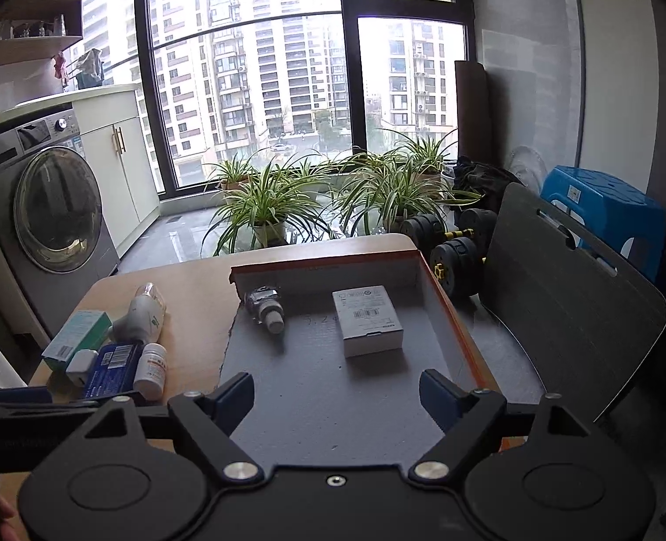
> Estimate the true distance between the white carton at [368, 320] and the blue stool at [606, 214].
a) 0.6 metres
b) 1.1 metres
a
> Estimate the true distance between the point at [509, 92] and the point at [116, 130].
a) 1.4 metres
b) 2.7 metres
c) 1.9 metres
c
> Estimate the true distance between the point at [372, 160] and the point at [321, 118].
a) 0.4 metres
b) 0.3 metres
c) 0.7 metres
a
> Estimate the true distance between the point at [397, 180] and the point at [579, 321].
a) 1.8 metres
b) 0.9 metres
b
> Report the depth value at the blue stool at [606, 214].
a) 1.7 metres
b) 0.9 metres
c) 0.5 metres
d) 0.2 metres
c
> Which is nearer in depth, the white carton at [368, 320] or the point at [116, 130]?
a) the point at [116, 130]
b) the white carton at [368, 320]
b
> If I'm looking through this camera, how far away is the point at [374, 196]?
a) 2.4 metres
b) 1.1 metres
c) 0.5 metres
b
> From this vantage point, how far off is the point at [321, 118]?
a) 0.8 metres
b) 1.7 metres
b
